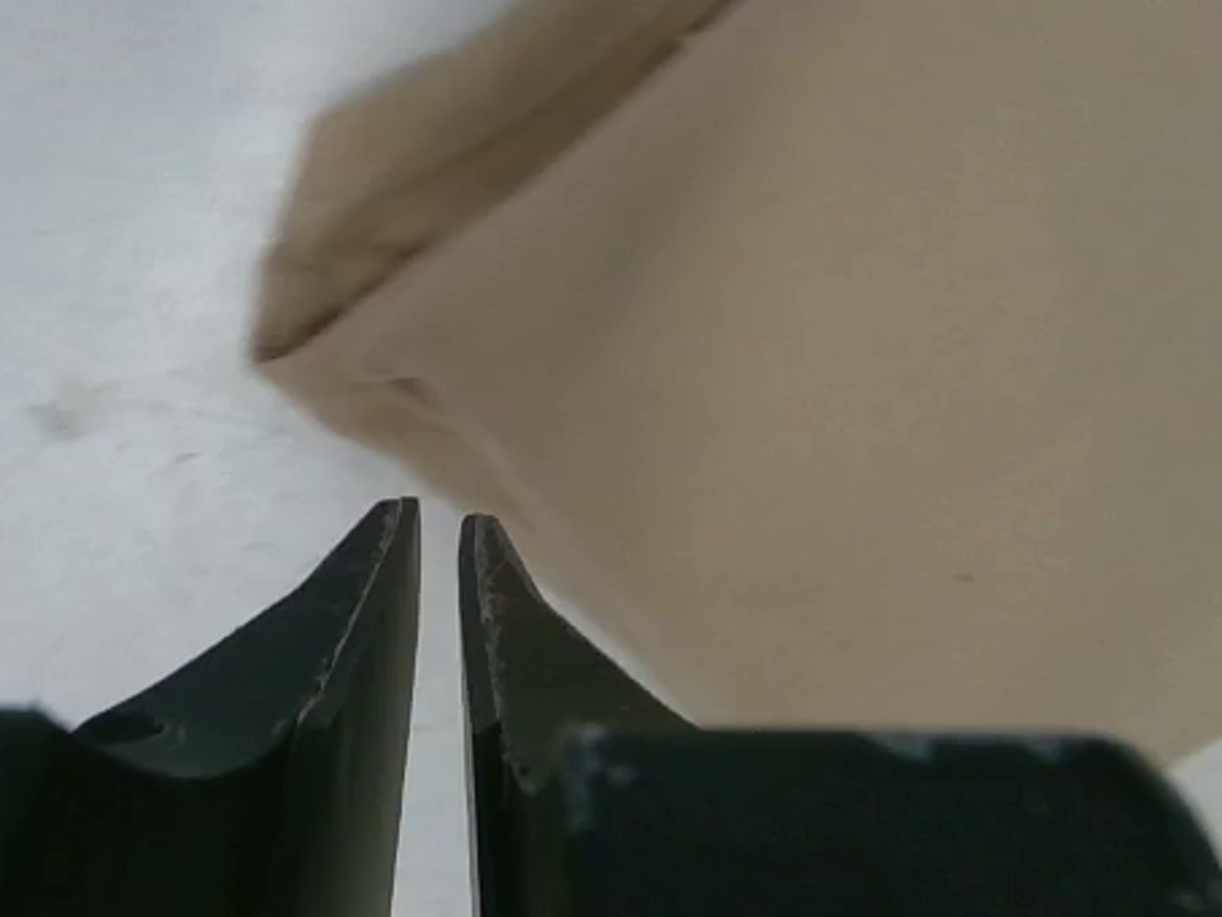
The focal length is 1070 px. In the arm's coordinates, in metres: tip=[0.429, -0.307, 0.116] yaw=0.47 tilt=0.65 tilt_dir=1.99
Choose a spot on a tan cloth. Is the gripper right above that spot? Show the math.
Tan cloth: pixel (869, 330)
Going straight down, the gripper lands at: (439, 413)
Offset right in the picture: about 0.089 m
Offset up in the picture: about 0.018 m
Picture right, in the arm's axes = (cos(yaw), sin(yaw)) = (cos(0.47), sin(0.47)) = (0.892, 0.453)
Picture up, in the arm's axes = (-sin(yaw), cos(yaw)) = (-0.453, 0.892)
Move = offset right * picture right + offset up * picture up = 0.089 * (0.892, 0.453) + 0.018 * (-0.453, 0.892) = (0.071, 0.056) m
New position = tip + move = (0.429, -0.307) + (0.071, 0.056) = (0.500, -0.251) m
Length of the move = sqrt(0.071^2 + 0.056^2) = 0.090 m
Lined up (within 0.02 m)? 0.090 >= 0.02, so no
